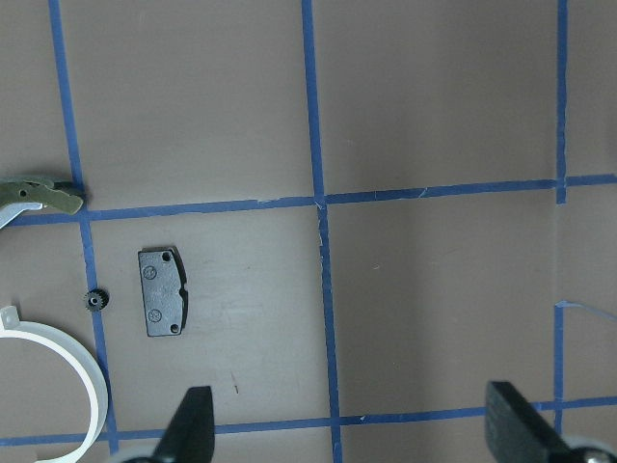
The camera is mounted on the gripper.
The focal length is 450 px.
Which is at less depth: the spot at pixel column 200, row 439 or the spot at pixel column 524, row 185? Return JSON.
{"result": "spot at pixel column 200, row 439"}
